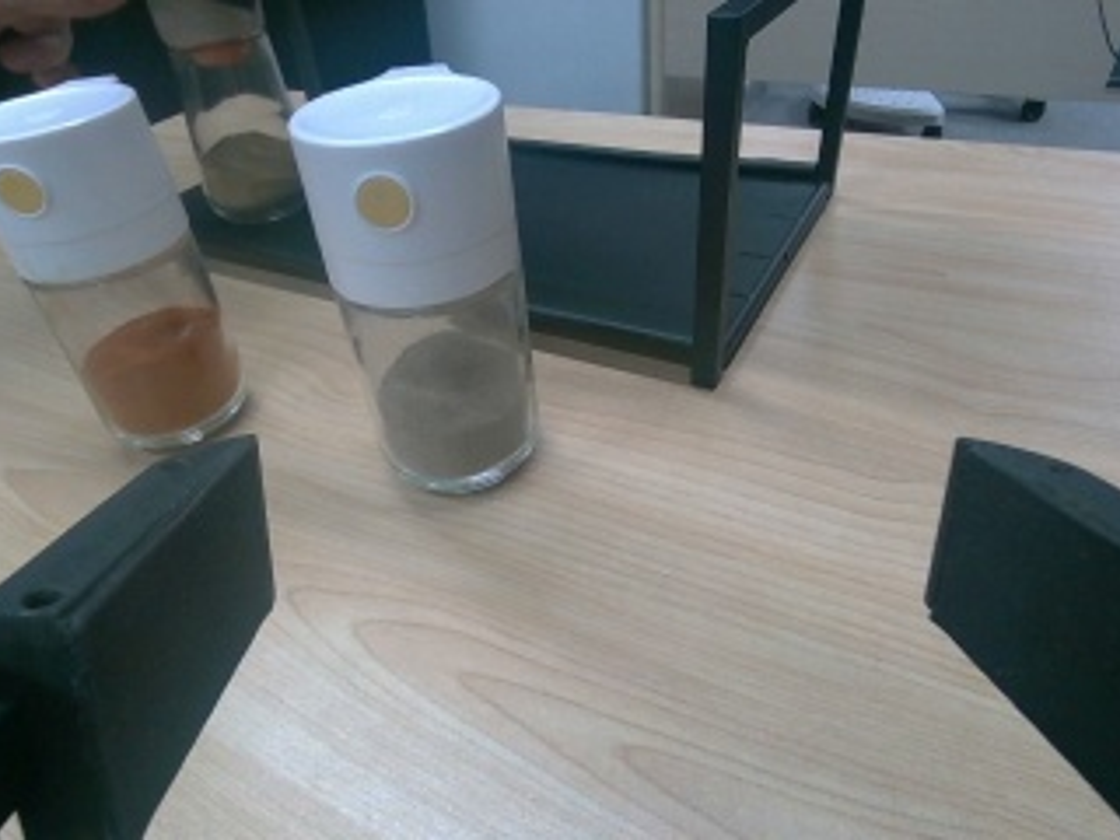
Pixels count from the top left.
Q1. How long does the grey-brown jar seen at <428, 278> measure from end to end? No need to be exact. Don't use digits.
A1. one hundred thirty-five millimetres

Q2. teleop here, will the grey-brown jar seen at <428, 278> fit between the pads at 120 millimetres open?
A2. yes

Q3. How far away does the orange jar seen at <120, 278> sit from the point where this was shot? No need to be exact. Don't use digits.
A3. two hundred sixty millimetres

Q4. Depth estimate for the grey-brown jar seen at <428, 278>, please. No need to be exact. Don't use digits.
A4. two hundred sixteen millimetres

